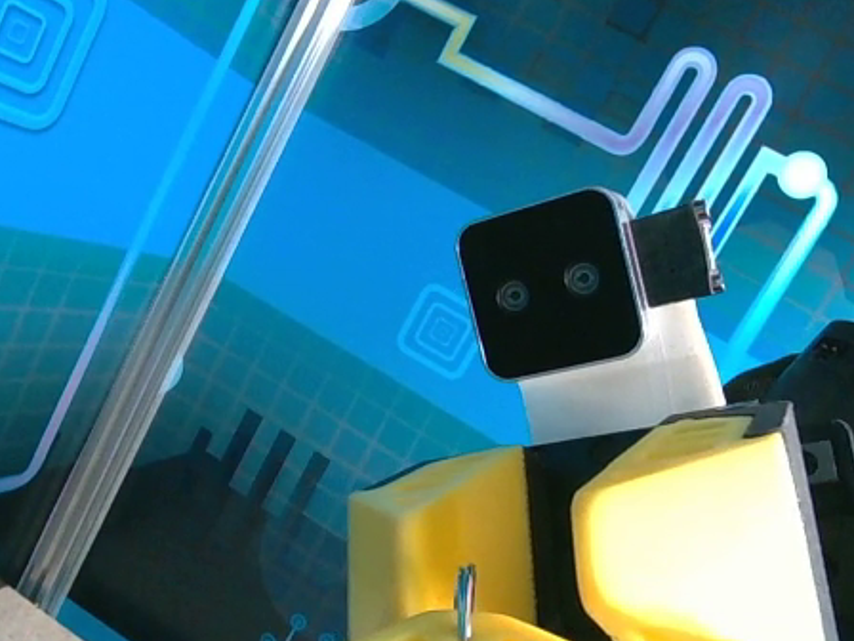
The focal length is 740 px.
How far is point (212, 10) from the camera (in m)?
0.612
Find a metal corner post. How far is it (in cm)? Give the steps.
Location: (311, 31)
Opposite edges: (178, 249), (224, 272)
Apparent size = sqrt((224 - 178)^2 + (272 - 249)^2) = 51 px
Actual size: about 5.0 cm
Depth = focal length * actual size / apparent size = 740 * 5.0 / 51 = 72.5 cm
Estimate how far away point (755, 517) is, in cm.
10.4
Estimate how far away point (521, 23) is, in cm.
68.1
